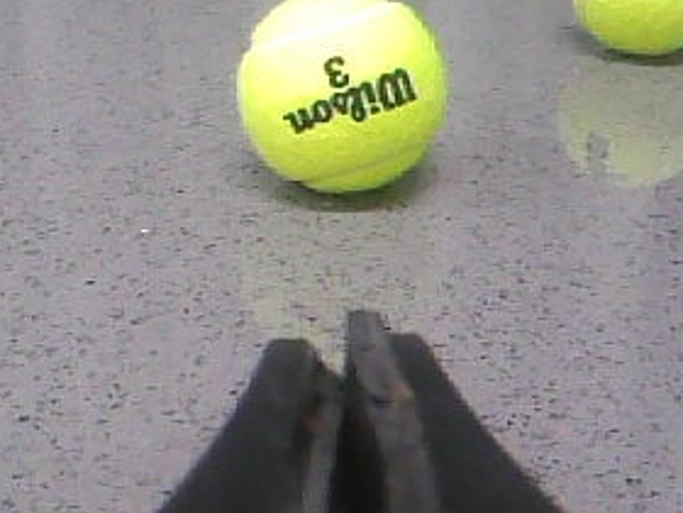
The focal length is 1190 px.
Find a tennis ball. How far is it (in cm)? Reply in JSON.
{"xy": [340, 69], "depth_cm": 36.4}
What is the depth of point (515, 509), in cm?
8.5
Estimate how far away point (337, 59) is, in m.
0.365
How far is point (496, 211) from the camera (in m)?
0.387
